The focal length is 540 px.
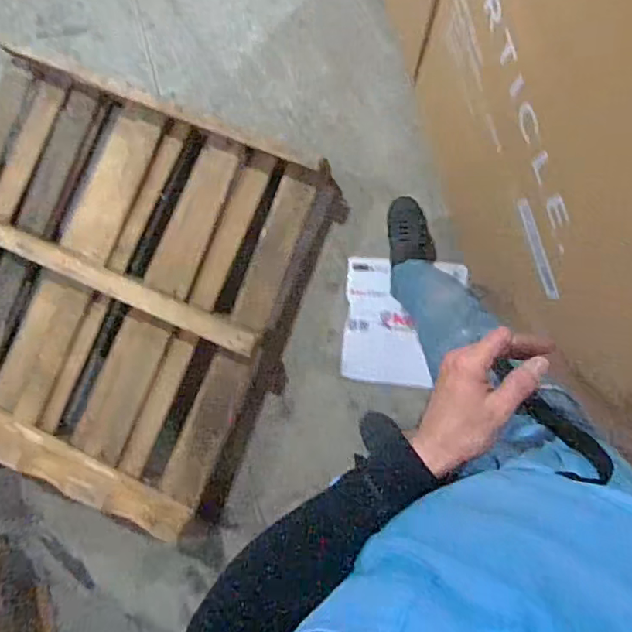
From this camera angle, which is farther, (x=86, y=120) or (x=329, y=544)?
(x=86, y=120)

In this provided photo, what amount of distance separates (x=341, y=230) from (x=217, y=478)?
73.6cm

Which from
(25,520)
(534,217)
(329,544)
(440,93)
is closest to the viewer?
(329,544)

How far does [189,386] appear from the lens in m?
1.44

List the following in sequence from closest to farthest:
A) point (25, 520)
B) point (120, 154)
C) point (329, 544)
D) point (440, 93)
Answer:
point (329, 544), point (440, 93), point (120, 154), point (25, 520)

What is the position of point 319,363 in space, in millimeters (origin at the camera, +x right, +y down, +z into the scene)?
(7, 125, 1517)

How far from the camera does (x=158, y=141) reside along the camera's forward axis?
137.2cm

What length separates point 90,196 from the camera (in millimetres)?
1406

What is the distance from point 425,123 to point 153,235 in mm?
783

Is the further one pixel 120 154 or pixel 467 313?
pixel 120 154

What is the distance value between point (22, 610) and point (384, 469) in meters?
1.44

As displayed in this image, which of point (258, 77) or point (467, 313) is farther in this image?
point (258, 77)

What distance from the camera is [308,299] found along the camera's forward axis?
4.879 ft

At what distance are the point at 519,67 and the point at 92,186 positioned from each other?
3.745 ft

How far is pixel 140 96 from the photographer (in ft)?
4.15

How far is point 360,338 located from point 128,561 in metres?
1.00

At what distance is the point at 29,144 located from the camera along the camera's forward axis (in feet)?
4.64

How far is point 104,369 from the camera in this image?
1.46 metres

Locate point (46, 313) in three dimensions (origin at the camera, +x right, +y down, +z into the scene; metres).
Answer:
(-0.759, -0.008, 1.455)

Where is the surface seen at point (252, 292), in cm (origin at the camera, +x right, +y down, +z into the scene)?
(-16.5, -6.5, 137.2)

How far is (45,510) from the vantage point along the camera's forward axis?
1563 mm

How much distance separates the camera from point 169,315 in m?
1.35

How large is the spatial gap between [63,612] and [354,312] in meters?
1.17
